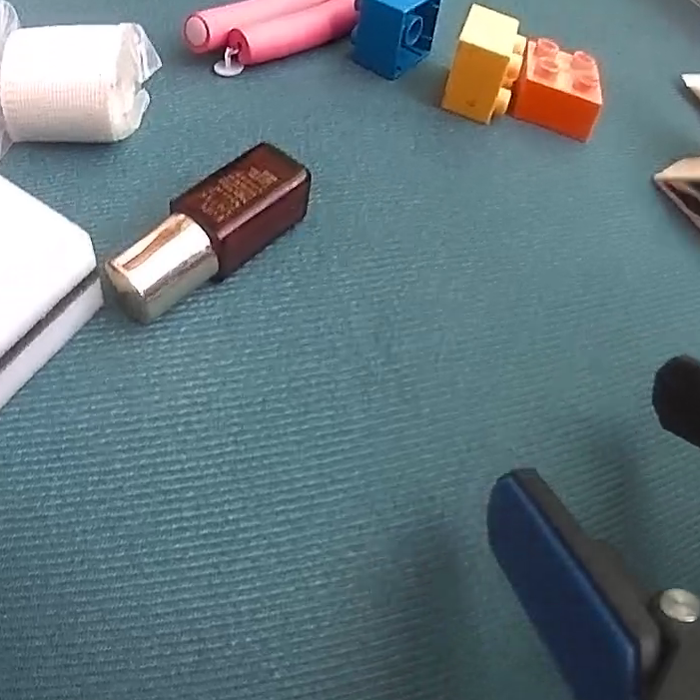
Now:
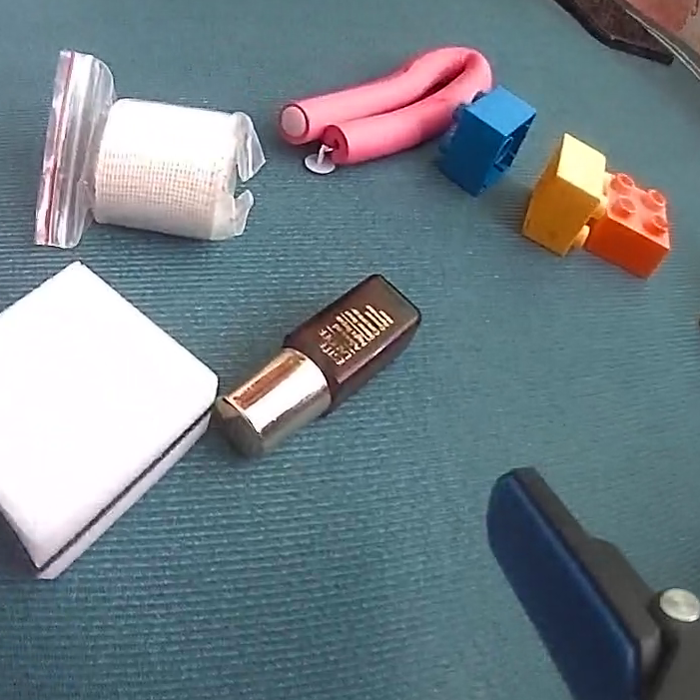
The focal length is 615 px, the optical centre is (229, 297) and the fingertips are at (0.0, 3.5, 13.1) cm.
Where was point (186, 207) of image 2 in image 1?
[83, 109]
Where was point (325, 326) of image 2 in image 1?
[207, 189]
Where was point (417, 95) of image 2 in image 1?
out of view
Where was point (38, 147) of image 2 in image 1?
out of view
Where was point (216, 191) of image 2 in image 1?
[106, 89]
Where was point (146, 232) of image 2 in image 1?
[58, 143]
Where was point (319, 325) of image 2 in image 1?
[201, 189]
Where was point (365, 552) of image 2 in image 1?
[265, 407]
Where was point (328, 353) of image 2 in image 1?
[208, 213]
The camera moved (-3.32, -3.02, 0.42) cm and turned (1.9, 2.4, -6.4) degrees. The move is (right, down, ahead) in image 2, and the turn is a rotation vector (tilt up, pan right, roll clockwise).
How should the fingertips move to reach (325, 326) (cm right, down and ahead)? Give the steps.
Same point in image 1: (207, 189)
Lens distortion: small
Without the rotation = (207, 189) rotated by (-1.9, -2.4, 6.4) degrees = (192, 206)
Parallax in x = 192 - 325 = -133 px
Pixels from centre = 192 - 229 = -37 px
Depth = (focal length * move right - pixels from centre * move ahead) / parallax = (615 * (-3.32) - (-37) * 0.42) / (-133) = (-2041.8 - (-15.54)) / (-133) = -2026.26 / (-133) = 15.2 cm
Right of the camera = (x - centre x) * depth / focal length = (325 - 229) * 15.2 / 615 = 2.4 cm
Down from the camera = (y - centre y) * depth / focal length = (326 - 297) * 15.2 / 615 = 0.7 cm
Offset = (right, down, depth) - fingertips = (2.4, 0.7, 15.2) - (0.0, 3.5, 13.1) = (2.4, -2.8, 2.1) cm
Between the fingers? no
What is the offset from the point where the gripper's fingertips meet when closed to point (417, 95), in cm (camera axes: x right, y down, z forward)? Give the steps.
Same point in image 1: out of view, so can't triangulate
Depth by eye ~ 24.2 cm
Right of the camera ~ 8.0 cm
Down from the camera ~ -8.6 cm
Offset = (right, down, depth) - fingertips = (8.0, -8.6, 24.2) - (0.0, 3.5, 13.1) = (8.0, -12.1, 11.1) cm
Between the fingers? no
